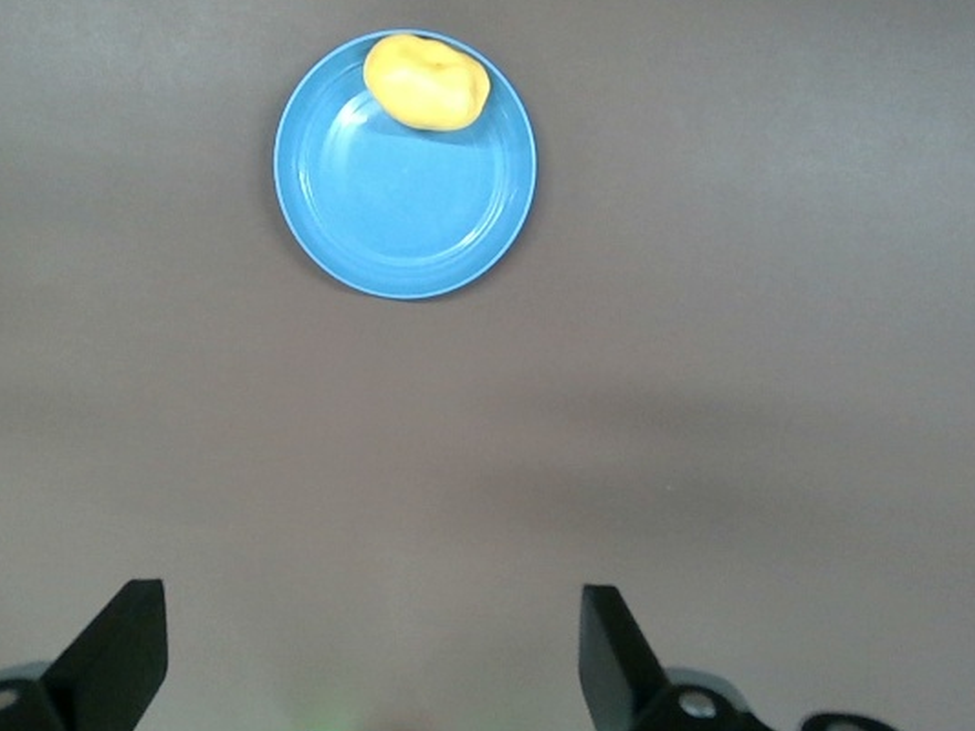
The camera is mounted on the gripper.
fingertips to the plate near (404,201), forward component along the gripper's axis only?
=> Something like 0.413 m.
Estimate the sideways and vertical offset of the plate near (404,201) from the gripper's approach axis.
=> Go 0.003 m to the left and 0.123 m up.
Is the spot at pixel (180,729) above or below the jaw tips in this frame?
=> In the frame, the spot at pixel (180,729) is below the jaw tips.
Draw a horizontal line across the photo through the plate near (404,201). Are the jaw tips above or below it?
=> In the photo, the jaw tips are below the plate near (404,201).
